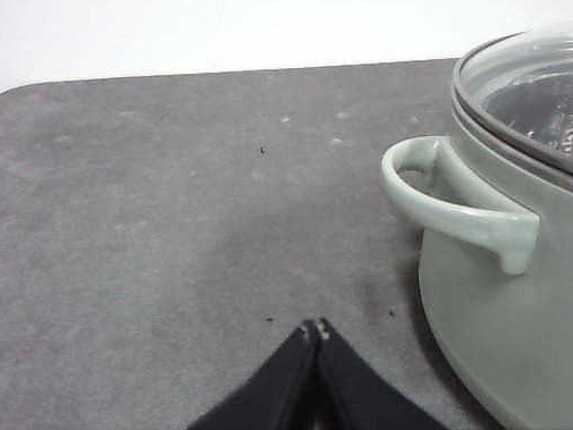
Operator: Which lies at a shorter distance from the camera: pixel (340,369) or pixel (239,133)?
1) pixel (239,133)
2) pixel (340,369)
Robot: 2) pixel (340,369)
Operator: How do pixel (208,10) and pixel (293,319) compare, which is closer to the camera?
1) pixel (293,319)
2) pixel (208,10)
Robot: 1) pixel (293,319)
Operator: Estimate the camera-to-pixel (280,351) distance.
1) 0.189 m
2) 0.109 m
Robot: 2) 0.109 m
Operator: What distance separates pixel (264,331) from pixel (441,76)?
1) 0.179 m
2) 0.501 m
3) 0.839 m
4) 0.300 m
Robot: 2) 0.501 m
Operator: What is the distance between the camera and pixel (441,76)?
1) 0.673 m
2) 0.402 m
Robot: 1) 0.673 m
